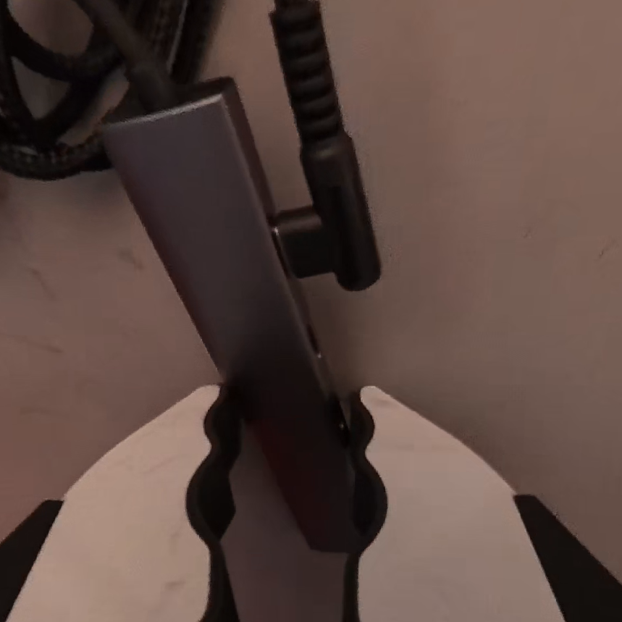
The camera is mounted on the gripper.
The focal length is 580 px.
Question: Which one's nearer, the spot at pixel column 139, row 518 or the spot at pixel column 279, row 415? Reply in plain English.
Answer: Checking the spot at pixel column 139, row 518 against the spot at pixel column 279, row 415, the one with less depth is the spot at pixel column 139, row 518.

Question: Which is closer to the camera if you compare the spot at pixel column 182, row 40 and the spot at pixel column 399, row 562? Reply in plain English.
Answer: In the comparison between the spot at pixel column 182, row 40 and the spot at pixel column 399, row 562, the closer to the camera is the spot at pixel column 399, row 562.

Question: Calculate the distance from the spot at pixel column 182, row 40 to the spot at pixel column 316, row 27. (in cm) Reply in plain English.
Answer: In the real scene, the spot at pixel column 182, row 40 and the spot at pixel column 316, row 27 are separated by 3.5 cm, point to point.

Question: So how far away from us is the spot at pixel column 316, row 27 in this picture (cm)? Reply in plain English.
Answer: Relative to the camera, the spot at pixel column 316, row 27 sits at a depth of 8.7 cm.

